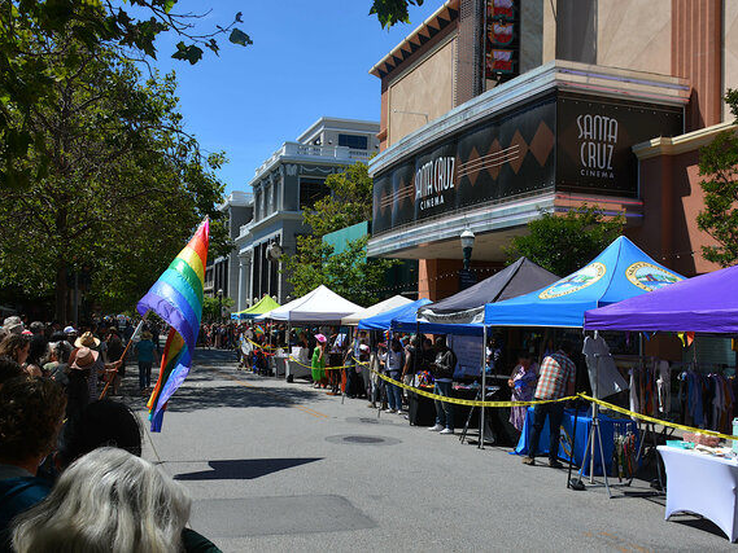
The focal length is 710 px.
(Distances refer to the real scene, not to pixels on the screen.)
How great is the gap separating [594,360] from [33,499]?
8641mm

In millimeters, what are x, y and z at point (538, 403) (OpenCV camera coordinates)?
(2502, 1871, 10365)

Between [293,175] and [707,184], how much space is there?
2110 inches

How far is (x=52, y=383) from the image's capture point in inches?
135

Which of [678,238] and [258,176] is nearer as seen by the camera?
[678,238]

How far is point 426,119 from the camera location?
34.0 m

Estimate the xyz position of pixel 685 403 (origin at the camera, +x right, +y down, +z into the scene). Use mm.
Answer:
(5325, 2138, 11810)

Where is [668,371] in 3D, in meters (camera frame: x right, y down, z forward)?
(4.58, 1.45, 10.73)

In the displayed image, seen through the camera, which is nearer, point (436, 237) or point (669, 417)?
point (669, 417)

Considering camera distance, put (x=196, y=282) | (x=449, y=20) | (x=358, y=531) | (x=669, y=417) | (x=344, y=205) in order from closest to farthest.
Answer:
(x=358, y=531) < (x=196, y=282) < (x=669, y=417) < (x=449, y=20) < (x=344, y=205)

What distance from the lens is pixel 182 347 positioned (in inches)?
330

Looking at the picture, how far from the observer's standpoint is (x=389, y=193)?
30.8 meters

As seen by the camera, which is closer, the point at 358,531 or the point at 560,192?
the point at 358,531

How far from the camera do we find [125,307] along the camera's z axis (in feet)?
242

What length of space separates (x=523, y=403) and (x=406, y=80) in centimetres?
2816

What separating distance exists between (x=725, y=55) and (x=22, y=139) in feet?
63.3

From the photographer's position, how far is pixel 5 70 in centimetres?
620

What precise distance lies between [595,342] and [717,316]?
8.67 ft

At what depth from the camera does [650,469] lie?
11.0 m

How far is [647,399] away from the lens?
35.2 feet

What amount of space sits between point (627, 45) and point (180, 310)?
19425mm

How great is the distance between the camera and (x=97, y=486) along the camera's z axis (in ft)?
5.99

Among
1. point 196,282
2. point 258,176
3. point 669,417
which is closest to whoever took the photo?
point 196,282
